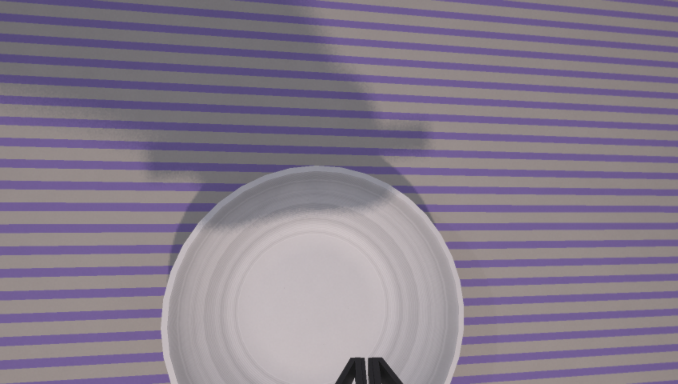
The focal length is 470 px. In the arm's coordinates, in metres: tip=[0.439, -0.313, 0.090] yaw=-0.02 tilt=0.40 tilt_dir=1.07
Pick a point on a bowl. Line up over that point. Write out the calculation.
Bowl: pixel (312, 286)
Where the gripper would land: (319, 317)
Gap right in the picture ≈ -0.004 m
Gap up in the picture ≈ 0.019 m
Picture right, in the arm's axes = (cos(yaw), sin(yaw)) = (cos(-0.02), sin(-0.02)) = (1.000, -0.020)
Picture up, in the arm's axes = (-sin(yaw), cos(yaw)) = (0.020, 1.000)
Move = gap right × picture right + gap up × picture up = -0.004 × (1.000, -0.020) + 0.019 × (0.020, 1.000) = (-0.004, 0.019) m
New position = tip + move = (0.439, -0.313) + (-0.004, 0.019) = (0.435, -0.294) m
Distance to move = √((-0.004)² + 0.019²) = 0.019 m
Lined up already (within 0.02 m)? 0.019 < 0.02, so yes
